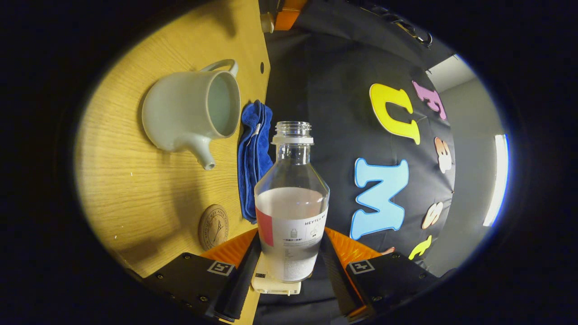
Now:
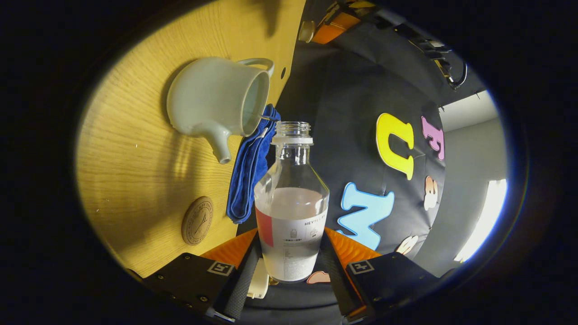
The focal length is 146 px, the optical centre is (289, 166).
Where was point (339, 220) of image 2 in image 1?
[357, 199]
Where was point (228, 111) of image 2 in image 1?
[198, 120]
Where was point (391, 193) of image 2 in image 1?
[403, 161]
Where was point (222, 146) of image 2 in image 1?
[205, 154]
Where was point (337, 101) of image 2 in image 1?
[323, 81]
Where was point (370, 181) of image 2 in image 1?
[379, 153]
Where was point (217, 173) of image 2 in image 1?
[221, 179]
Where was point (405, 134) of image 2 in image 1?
[401, 100]
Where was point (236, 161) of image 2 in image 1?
[238, 163]
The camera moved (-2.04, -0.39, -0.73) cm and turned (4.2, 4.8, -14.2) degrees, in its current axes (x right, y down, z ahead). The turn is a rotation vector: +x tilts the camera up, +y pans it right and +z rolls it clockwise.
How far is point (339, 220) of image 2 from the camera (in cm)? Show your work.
Same point in image 1: (357, 199)
Lens distortion: too large to triangulate
Depth by eye ≈ 51.1 cm
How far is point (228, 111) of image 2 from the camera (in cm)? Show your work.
Same point in image 1: (198, 120)
Lens distortion: too large to triangulate
Depth by eye ≈ 9.4 cm
